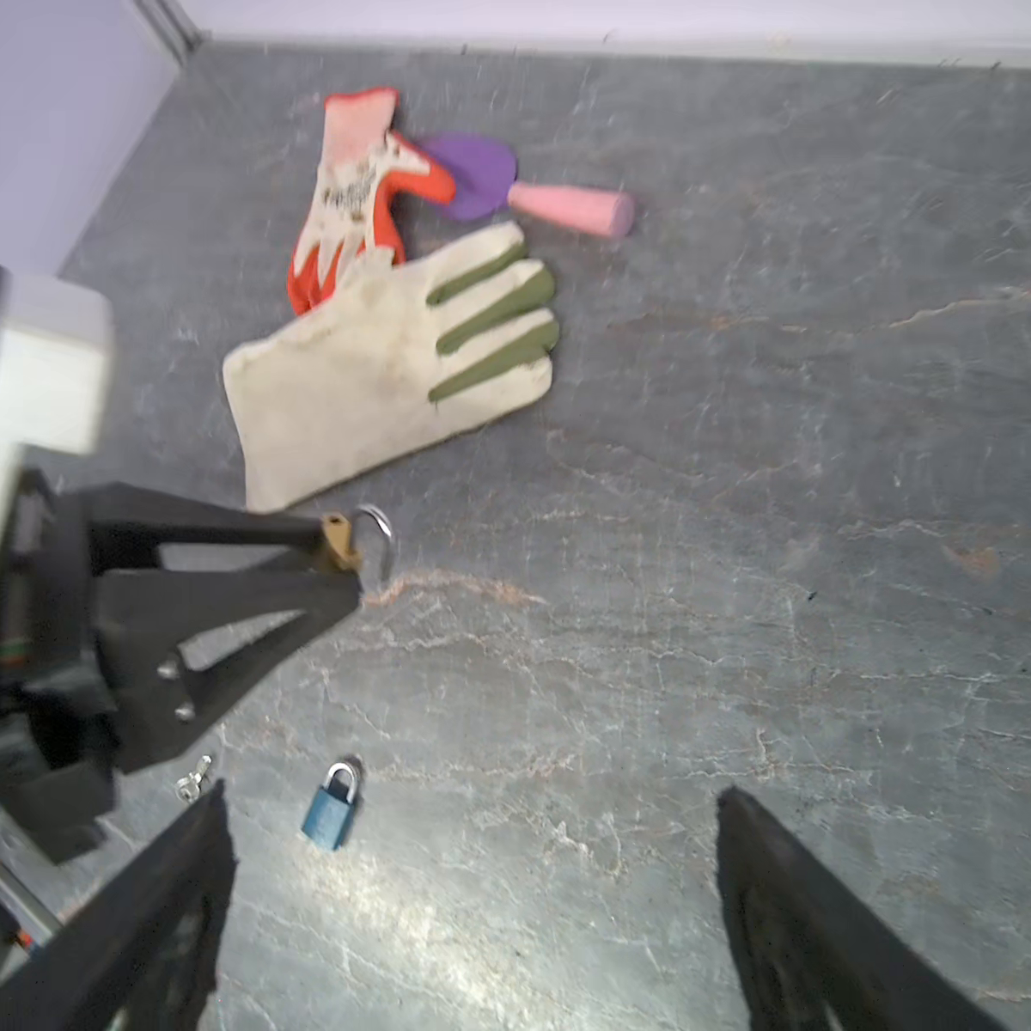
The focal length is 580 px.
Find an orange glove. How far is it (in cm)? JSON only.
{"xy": [374, 166], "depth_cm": 47.1}
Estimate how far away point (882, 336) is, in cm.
33.7
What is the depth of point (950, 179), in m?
0.35
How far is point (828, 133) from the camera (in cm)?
38.9
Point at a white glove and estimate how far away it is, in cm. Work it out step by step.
Pixel: (420, 356)
Edges: (233, 418), (553, 284)
Apparent span = √((553 − 233)² + (418 − 284)²) = 347 px
Physical span ≈ 25.7 cm
Depth = focal length × physical span / apparent span = 580 × 25.7 / 347 = 43.0 cm
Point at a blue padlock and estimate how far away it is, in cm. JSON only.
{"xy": [328, 818], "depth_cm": 33.7}
